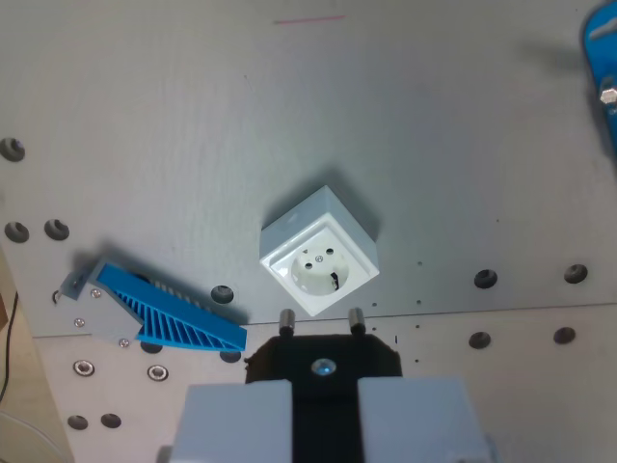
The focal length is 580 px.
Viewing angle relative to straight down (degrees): 28 deg
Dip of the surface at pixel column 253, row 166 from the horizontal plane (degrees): 0 deg
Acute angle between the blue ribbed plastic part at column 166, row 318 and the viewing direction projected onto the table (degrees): 61 deg
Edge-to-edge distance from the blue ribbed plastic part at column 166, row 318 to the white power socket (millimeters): 68 mm
